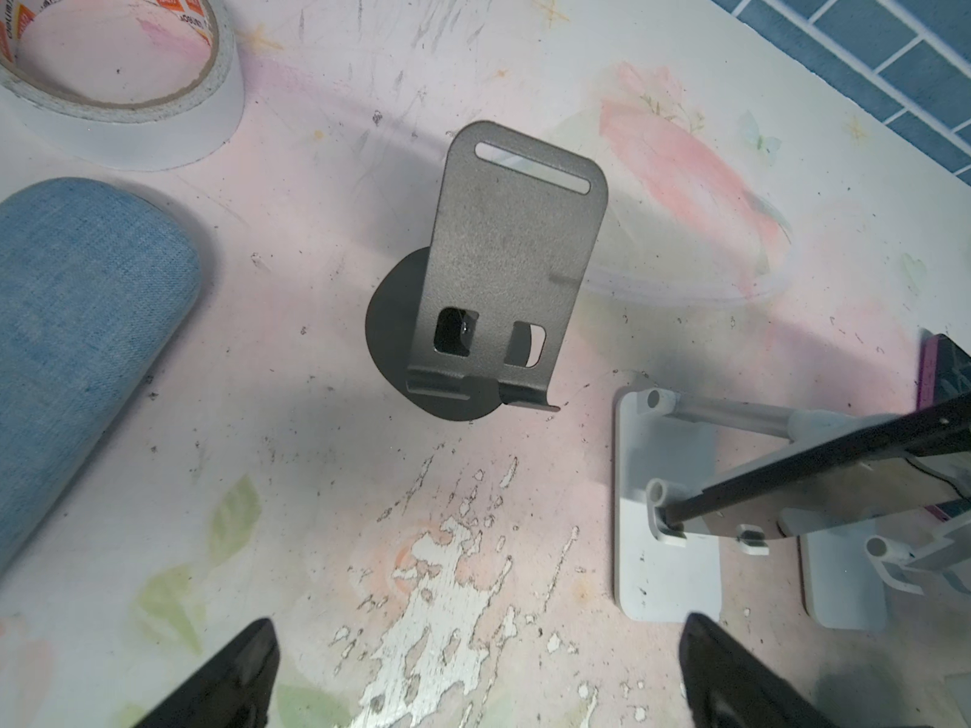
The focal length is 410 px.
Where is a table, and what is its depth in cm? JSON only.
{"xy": [287, 480], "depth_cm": 17.2}
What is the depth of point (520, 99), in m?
0.258
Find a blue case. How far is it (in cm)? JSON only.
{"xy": [23, 378], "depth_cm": 12.7}
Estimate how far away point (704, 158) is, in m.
0.307
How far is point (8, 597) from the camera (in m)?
0.137
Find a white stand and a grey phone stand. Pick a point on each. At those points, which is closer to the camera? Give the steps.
White stand: at (659, 568), depth ≈ 21.2 cm
Grey phone stand: at (508, 264), depth ≈ 14.3 cm
Compare the depths: 14.3 < 21.2
Answer: grey phone stand
